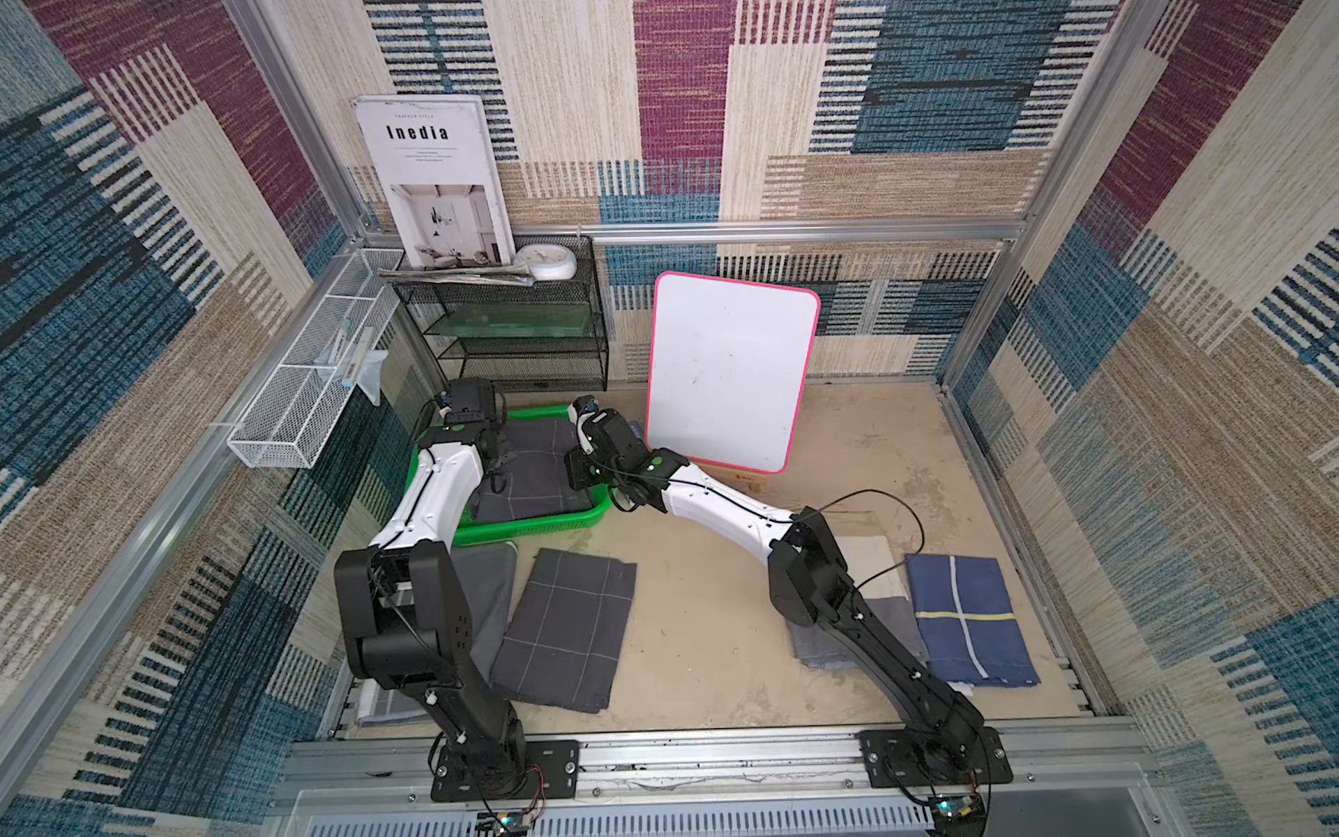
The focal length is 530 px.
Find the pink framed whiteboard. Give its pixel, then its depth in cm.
(752, 370), 95.4 cm
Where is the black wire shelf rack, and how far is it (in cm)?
(547, 334), 95.3 cm
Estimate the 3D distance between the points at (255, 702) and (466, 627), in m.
0.44
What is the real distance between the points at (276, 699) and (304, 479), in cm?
31.1
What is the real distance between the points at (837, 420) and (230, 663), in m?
1.10
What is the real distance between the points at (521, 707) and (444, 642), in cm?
40.8
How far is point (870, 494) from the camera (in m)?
0.64
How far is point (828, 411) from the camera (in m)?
1.19
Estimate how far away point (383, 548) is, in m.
0.49
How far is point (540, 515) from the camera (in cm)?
93.1
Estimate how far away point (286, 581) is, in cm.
76.9
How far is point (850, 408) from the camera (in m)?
1.19
